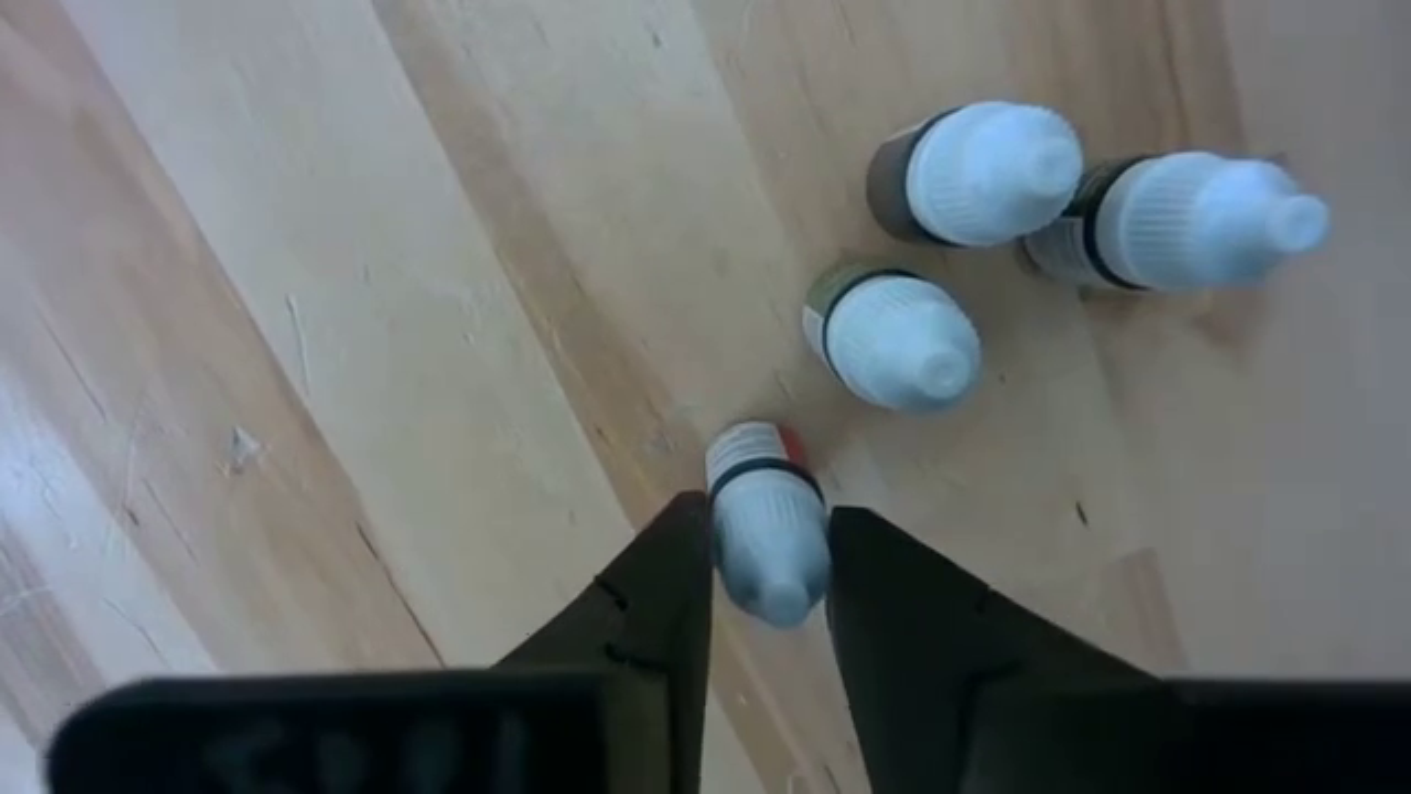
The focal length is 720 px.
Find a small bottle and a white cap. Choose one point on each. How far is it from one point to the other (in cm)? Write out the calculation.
Small bottle: at (1182, 221), depth ≈ 8.4 cm
White cap: at (997, 157), depth ≈ 7.8 cm
Gap in the image plane ≈ 2.5 cm
Depth gap = 8.4 − 7.8 = 0.6 cm
Total distance = √(gap in the image plane² + depth gap²) = √(2.5² + 0.6²) = 2.6 cm
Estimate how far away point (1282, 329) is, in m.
0.127
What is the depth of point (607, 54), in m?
0.114
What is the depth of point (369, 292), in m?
0.122
